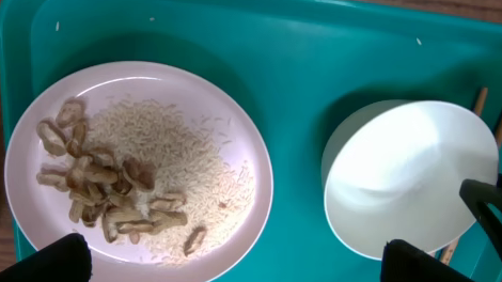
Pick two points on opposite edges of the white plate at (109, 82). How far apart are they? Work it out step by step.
Physical span ~ 18.6 cm
Edge pixels: (31, 104), (249, 250)
Span in the image = sqrt((249 - 31)**2 + (250 - 104)**2) = 262 px
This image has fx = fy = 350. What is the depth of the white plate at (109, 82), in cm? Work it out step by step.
Depth = focal length * physical span / span in the image = 350 * 18.6 / 262 = 24.8 cm
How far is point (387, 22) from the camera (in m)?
0.234
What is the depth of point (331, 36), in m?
0.240
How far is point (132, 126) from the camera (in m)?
0.242
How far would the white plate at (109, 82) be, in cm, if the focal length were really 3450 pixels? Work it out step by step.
Depth = focal length * physical span / span in the image = 3450 * 18.6 / 262 = 244.9 cm
